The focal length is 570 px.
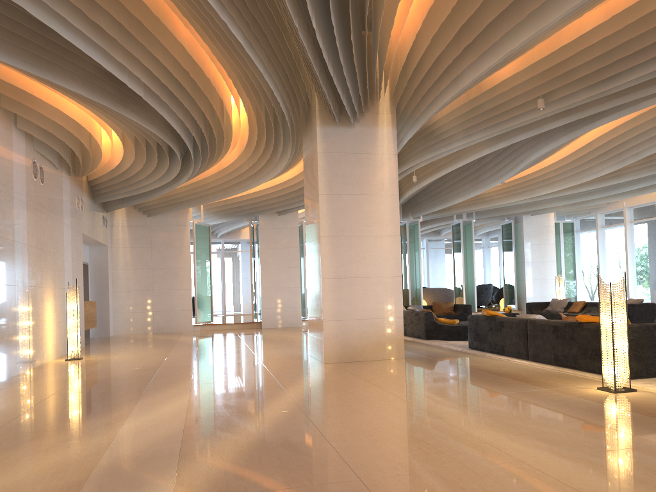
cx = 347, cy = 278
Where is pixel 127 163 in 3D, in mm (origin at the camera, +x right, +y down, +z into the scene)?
(-4700, -2454, 12109)

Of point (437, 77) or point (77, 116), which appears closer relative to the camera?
point (437, 77)

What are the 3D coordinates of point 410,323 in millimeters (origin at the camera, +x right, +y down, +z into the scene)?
(1351, 958, 12256)

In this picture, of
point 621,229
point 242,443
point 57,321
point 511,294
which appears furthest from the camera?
point 511,294

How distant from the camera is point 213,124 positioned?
9314 mm

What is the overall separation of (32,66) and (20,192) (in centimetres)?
319

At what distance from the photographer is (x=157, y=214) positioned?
16785 mm

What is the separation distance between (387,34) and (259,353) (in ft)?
18.8

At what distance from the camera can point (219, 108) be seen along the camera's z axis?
352 inches

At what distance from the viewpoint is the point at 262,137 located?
34.6 ft

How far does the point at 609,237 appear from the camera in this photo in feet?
64.2

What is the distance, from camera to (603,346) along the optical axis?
5.57 meters

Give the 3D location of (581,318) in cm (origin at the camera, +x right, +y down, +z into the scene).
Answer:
(274, 47, 665)

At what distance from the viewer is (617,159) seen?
1194 cm

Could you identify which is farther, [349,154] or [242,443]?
[349,154]

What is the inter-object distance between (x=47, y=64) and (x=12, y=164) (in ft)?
9.04

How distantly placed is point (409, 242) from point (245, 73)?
13.4 m

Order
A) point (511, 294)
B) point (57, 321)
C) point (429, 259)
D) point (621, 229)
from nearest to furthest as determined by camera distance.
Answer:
point (57, 321) → point (621, 229) → point (511, 294) → point (429, 259)

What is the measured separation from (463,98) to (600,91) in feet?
7.08

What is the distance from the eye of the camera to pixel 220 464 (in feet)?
11.5

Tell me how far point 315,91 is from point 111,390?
483 centimetres

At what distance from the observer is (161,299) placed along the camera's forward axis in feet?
56.5

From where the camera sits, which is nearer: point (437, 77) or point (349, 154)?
point (437, 77)
